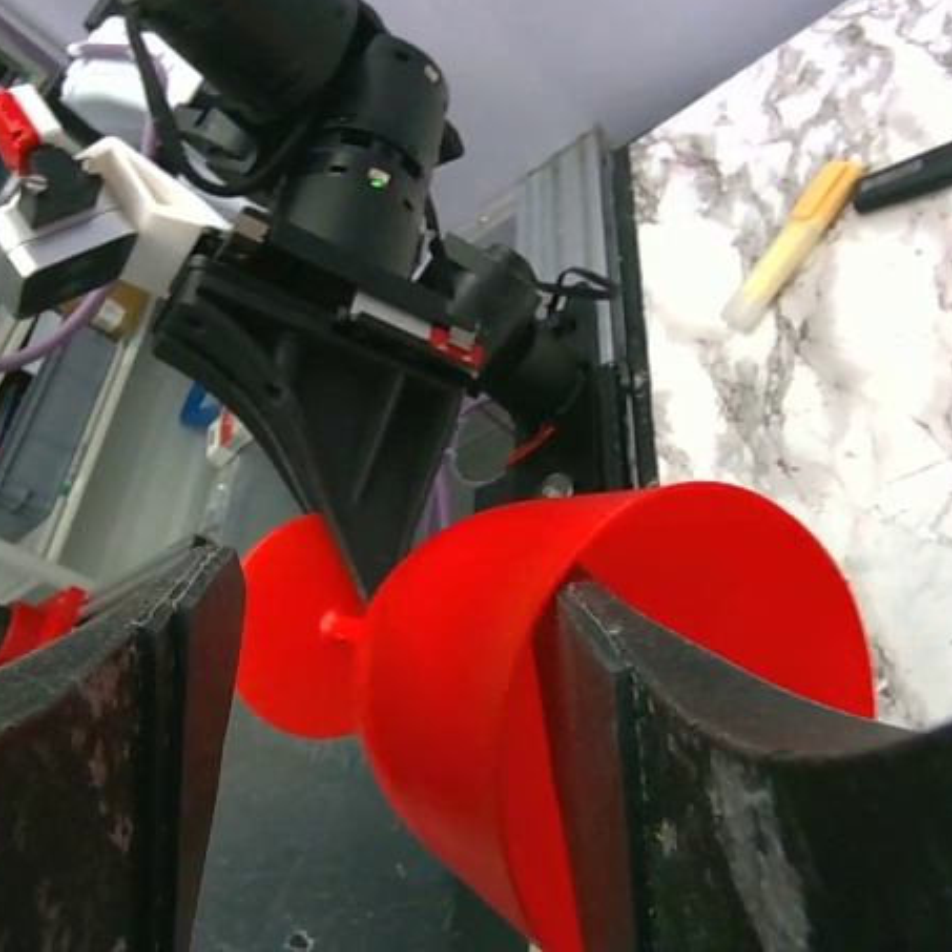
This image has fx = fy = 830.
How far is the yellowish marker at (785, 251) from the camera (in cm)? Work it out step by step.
Physical size: about 11.7 cm
Edges: (732, 324), (852, 162)
Size in the image = sqrt((852 - 732)^2 + (324 - 162)^2) = 202 px
Distance from the camera = focal length * physical size / size in the image = 830 * 11.7 / 202 = 48.1 cm
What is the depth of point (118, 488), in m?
2.409
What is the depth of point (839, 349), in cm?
45.3
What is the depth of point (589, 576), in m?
0.125
